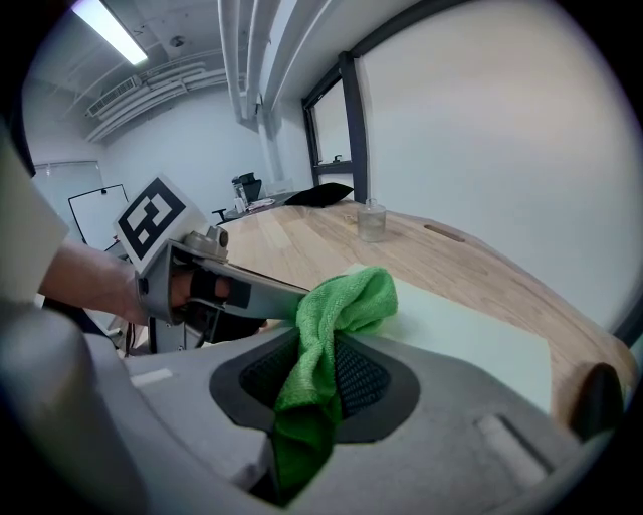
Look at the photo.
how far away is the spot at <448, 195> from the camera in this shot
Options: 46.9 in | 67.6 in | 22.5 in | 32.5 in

22.5 in

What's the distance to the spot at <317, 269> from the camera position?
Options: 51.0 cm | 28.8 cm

28.8 cm

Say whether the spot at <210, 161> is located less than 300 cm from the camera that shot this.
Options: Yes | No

Yes

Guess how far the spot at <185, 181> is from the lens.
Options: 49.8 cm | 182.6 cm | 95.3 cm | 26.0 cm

182.6 cm

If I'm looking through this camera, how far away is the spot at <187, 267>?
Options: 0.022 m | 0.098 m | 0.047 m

0.098 m

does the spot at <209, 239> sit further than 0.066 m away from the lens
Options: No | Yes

Yes

